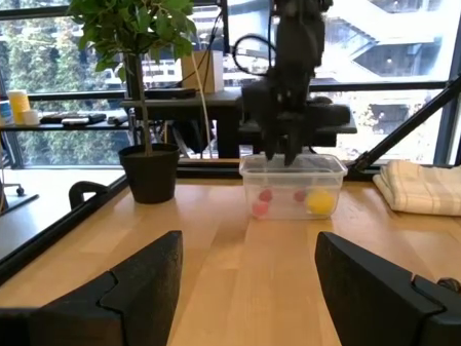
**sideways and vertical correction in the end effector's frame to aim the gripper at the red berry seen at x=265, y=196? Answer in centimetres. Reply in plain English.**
The sideways and vertical offset from the gripper's axis to the red berry seen at x=265, y=196 is 5.9 centimetres right and 14.3 centimetres down.

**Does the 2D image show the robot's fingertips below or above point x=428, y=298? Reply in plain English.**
In the 2D image, the robot's fingertips are above point x=428, y=298.

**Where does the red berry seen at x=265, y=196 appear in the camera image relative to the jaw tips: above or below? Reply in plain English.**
In the camera image, the red berry seen at x=265, y=196 is above the jaw tips.

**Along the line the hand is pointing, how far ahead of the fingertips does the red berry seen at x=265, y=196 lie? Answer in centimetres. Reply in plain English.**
Measured along the approach axis, the fingertips are short of the red berry seen at x=265, y=196 by 40.7 centimetres.

